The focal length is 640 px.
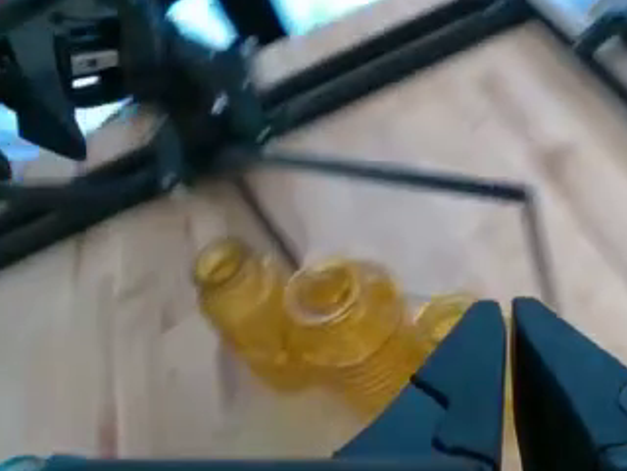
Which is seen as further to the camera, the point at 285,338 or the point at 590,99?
the point at 590,99

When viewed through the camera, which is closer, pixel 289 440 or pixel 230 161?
pixel 289 440

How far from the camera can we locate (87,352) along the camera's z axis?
613mm

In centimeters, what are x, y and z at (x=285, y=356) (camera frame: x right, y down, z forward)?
(-1.4, 6.8, 37.1)

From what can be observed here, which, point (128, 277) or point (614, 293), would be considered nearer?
point (614, 293)

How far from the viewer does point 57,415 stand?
58.0cm

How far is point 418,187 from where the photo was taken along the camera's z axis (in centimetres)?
57.7

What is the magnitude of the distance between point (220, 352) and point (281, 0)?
0.592m

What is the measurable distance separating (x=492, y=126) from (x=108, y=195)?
1.320ft

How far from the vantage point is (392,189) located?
58.8cm

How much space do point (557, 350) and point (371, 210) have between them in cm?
50.5

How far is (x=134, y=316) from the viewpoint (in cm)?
61.8

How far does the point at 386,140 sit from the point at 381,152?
0.054 feet

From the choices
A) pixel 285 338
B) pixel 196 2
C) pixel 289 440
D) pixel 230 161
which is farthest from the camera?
pixel 196 2

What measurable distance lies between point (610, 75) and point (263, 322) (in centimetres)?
40.0

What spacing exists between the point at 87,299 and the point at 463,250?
0.367 metres

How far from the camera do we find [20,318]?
68.1 centimetres

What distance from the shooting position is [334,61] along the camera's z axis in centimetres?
74.3

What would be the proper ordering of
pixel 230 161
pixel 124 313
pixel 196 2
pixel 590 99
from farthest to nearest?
pixel 196 2 → pixel 230 161 → pixel 124 313 → pixel 590 99

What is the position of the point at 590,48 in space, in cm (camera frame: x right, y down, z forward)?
(26.4, -18.0, 56.7)

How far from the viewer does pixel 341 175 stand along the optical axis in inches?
24.70

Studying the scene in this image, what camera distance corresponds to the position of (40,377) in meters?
0.618

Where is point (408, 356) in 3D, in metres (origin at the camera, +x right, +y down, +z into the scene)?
(0.053, 0.066, 0.350)
